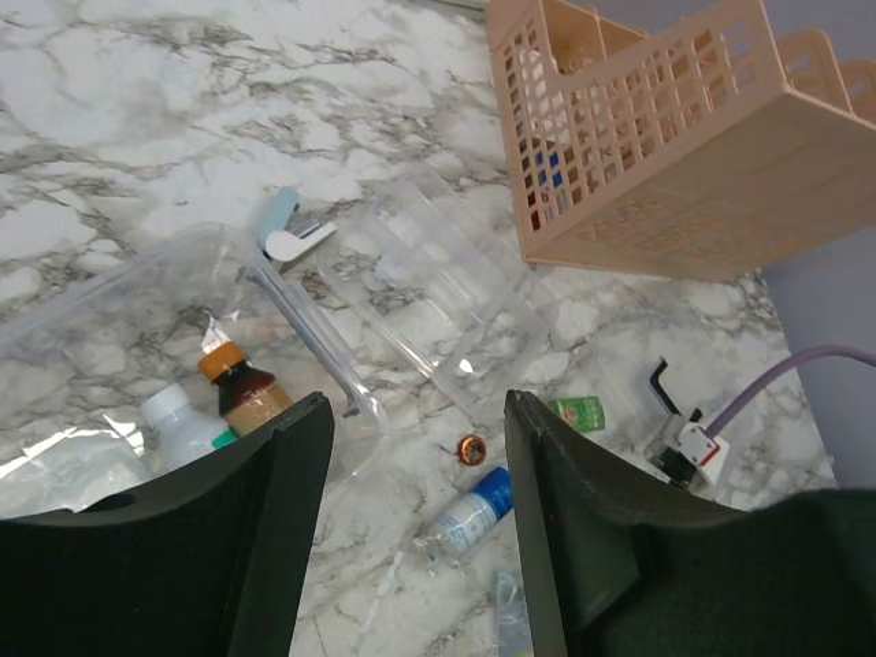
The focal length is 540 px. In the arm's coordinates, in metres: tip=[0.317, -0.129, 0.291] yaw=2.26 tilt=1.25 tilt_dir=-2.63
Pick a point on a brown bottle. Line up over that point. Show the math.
Brown bottle: at (253, 397)
Spot straight below the gripper: (252, 475)
Gap right in the picture ~ -0.012 m
Gap up in the picture ~ 0.046 m
Picture right, in the arm's axes = (cos(yaw), sin(yaw)) = (cos(2.26), sin(2.26)) = (-0.636, 0.772)
Picture up, in the arm's axes = (-sin(yaw), cos(yaw)) = (-0.772, -0.636)
Move = gap right * picture right + gap up * picture up = -0.012 * (-0.636, 0.772) + 0.046 * (-0.772, -0.636) = (-0.028, -0.039) m
Goal = tip + move = (0.317, -0.129) + (-0.028, -0.039) = (0.289, -0.168) m
Distance to move = sqrt((-0.028)**2 + (-0.039)**2) = 0.048 m
Lined up before moving (within 0.02 m)? 0.048 >= 0.02, so no
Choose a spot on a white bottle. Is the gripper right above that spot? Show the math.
White bottle: at (189, 434)
Spot straight below the gripper: (252, 475)
Gap right in the picture ~ -0.046 m
Gap up in the picture ~ 0.020 m
Picture right, in the arm's axes = (cos(yaw), sin(yaw)) = (cos(2.26), sin(2.26)) = (-0.636, 0.772)
Picture up, in the arm's axes = (-sin(yaw), cos(yaw)) = (-0.772, -0.636)
Move = gap right * picture right + gap up * picture up = -0.046 * (-0.636, 0.772) + 0.020 * (-0.772, -0.636) = (0.014, -0.048) m
Goal = tip + move = (0.317, -0.129) + (0.014, -0.048) = (0.331, -0.177) m
Distance to move = sqrt(0.014**2 + (-0.048)**2) = 0.050 m
Lined up (within 0.02 m)? 0.050 >= 0.02, so no
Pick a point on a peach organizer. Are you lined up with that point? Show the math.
Peach organizer: at (701, 149)
Spot straight below the gripper: (252, 475)
Gap right in the picture ~ 0.249 m
Gap up in the picture ~ 0.214 m
Picture right, in the arm's axes = (cos(yaw), sin(yaw)) = (cos(2.26), sin(2.26)) = (-0.636, 0.772)
Picture up, in the arm's axes = (-sin(yaw), cos(yaw)) = (-0.772, -0.636)
Move = gap right * picture right + gap up * picture up = 0.249 * (-0.636, 0.772) + 0.214 * (-0.772, -0.636) = (-0.324, 0.056) m
Goal = tip + move = (0.317, -0.129) + (-0.324, 0.056) = (-0.007, -0.073) m
Distance to move = sqrt((-0.324)**2 + 0.056**2) = 0.329 m
Lined up (within 0.02 m)? 0.329 >= 0.02, so no
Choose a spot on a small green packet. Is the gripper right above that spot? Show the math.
Small green packet: at (582, 414)
Spot straight below the gripper: (252, 475)
Gap right in the picture ~ 0.291 m
Gap up in the picture ~ 0.062 m
Picture right, in the arm's axes = (cos(yaw), sin(yaw)) = (cos(2.26), sin(2.26)) = (-0.636, 0.772)
Picture up, in the arm's axes = (-sin(yaw), cos(yaw)) = (-0.772, -0.636)
Move = gap right * picture right + gap up * picture up = 0.291 * (-0.636, 0.772) + 0.062 * (-0.772, -0.636) = (-0.233, 0.185) m
Goal = tip + move = (0.317, -0.129) + (-0.233, 0.185) = (0.084, 0.056) m
Distance to move = sqrt((-0.233)**2 + 0.185**2) = 0.298 m
Lined up (within 0.02 m)? 0.298 >= 0.02, so no
